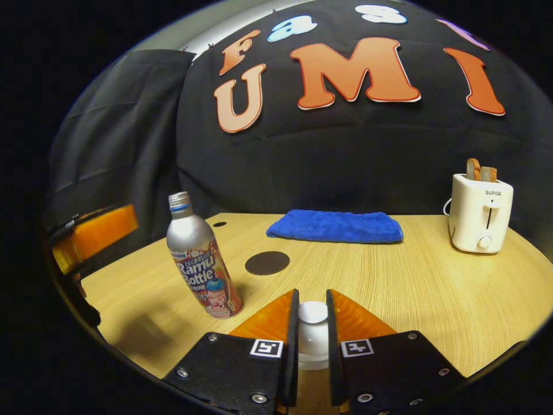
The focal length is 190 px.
0.2 metres: is the folded blue cloth at 334,226 farther than that from the camera? Yes or no?

yes

I'm trying to figure out if the white teacup lid at 313,313 or the bottle at 196,259 is closer to the camera. Which?

the white teacup lid

Which is farther out, the dark round coaster at 266,263 or the wooden table at 430,282?

the dark round coaster

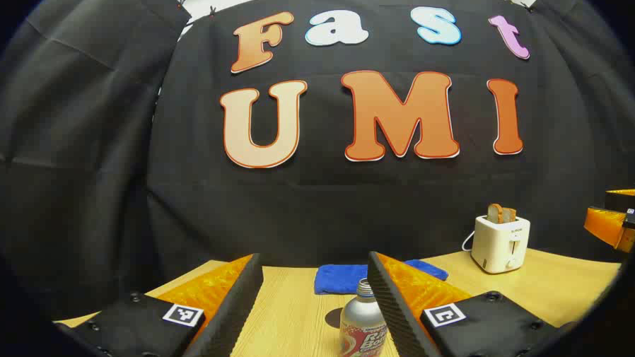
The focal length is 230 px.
0.3 metres: is the blue cloth at 343,277 farther than that from the camera? Yes or no?

yes

I'm trying to figure out if the point at 452,92 or the point at 224,311 is closer to the camera. Which?

the point at 224,311

Which is farther out, the point at 232,113 or the point at 455,153?

the point at 232,113

